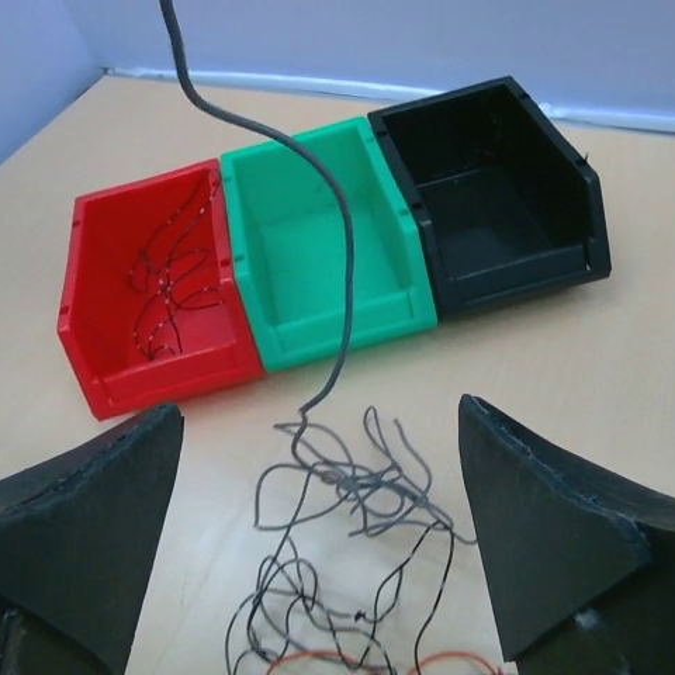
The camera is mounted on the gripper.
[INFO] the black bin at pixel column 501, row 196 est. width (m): 0.12
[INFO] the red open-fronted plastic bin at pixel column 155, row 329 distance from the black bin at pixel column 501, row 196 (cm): 30
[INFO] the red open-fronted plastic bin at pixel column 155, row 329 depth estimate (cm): 44
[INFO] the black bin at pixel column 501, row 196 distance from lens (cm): 47
